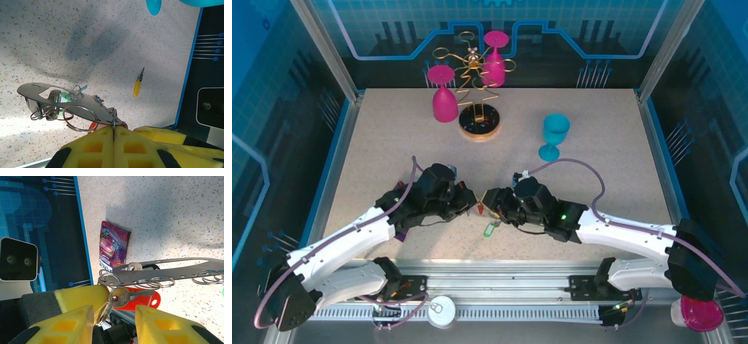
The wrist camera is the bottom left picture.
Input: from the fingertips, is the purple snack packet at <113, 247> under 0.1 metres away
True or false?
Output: false
